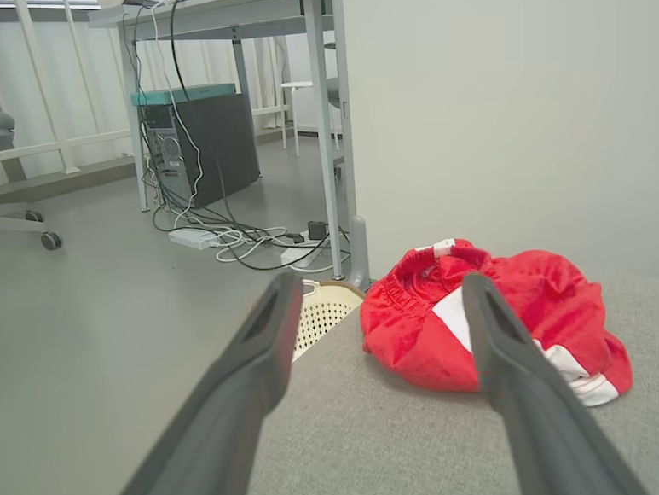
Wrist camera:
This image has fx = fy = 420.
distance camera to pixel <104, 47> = 104.1 inches
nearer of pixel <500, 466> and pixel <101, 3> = pixel <500, 466>
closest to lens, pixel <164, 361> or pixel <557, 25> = pixel <557, 25>
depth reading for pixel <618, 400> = 9.9 inches
